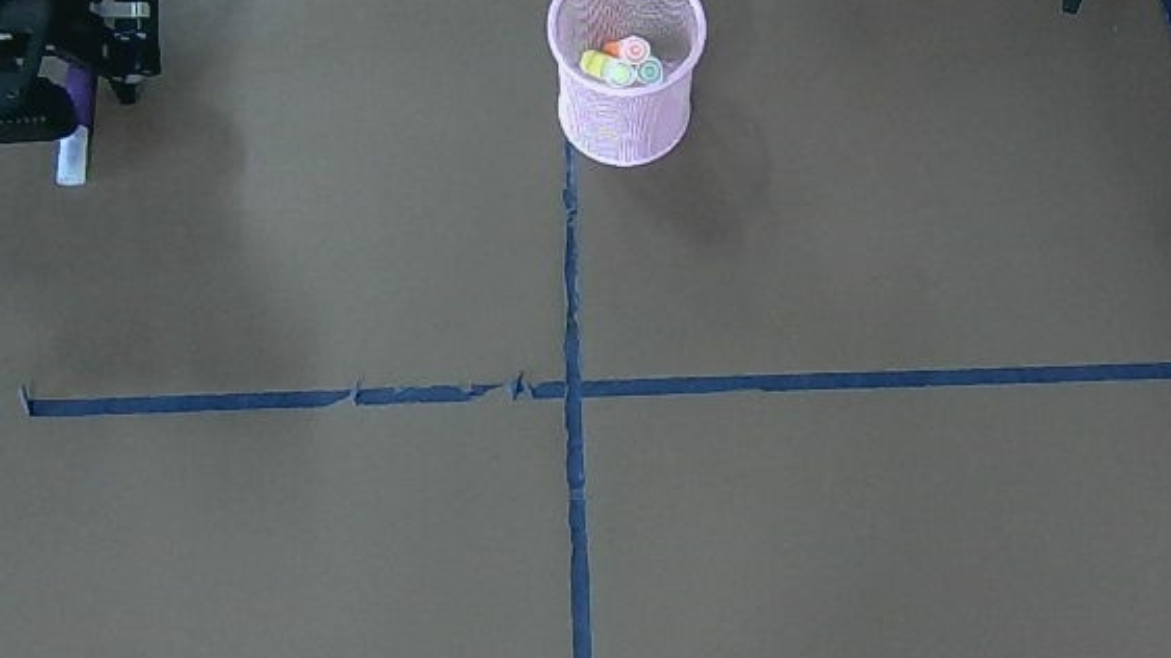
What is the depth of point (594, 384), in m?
0.836
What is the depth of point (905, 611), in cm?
78.8
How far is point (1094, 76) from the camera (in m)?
0.934
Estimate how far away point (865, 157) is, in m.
0.906
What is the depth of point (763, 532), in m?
0.808
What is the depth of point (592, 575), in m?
0.790
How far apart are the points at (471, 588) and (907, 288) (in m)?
0.311
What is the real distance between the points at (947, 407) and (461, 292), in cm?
29.4
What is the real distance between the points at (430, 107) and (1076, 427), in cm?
44.0
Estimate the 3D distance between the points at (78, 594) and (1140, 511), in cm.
59.0
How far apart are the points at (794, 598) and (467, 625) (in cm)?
17.9
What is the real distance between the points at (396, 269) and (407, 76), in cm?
13.5
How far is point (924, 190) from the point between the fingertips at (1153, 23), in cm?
18.4
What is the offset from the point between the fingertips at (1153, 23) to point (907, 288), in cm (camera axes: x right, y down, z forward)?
-11.3, 14.6, 10.8
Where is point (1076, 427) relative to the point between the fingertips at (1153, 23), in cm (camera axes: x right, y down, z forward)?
-2.0, 22.6, 7.4
